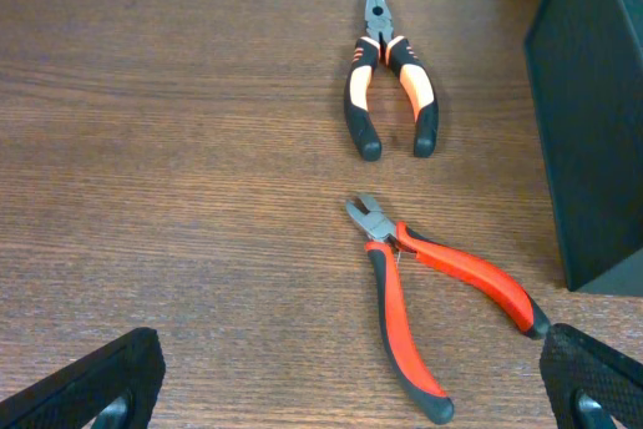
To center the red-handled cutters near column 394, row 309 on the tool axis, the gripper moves 18 mm right and 49 mm down.
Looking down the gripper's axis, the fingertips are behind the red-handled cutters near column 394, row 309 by 71 mm.
